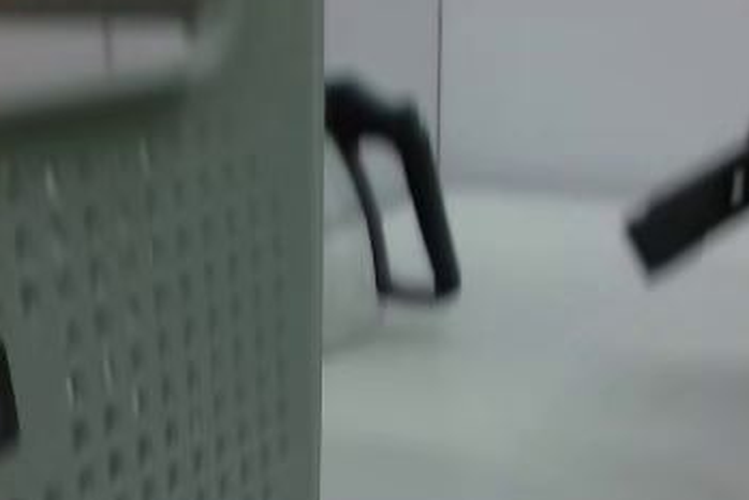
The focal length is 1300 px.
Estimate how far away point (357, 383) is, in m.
0.577
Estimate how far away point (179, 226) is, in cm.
28.9
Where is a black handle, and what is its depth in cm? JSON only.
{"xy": [359, 116], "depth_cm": 58.5}
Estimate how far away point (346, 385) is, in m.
0.575
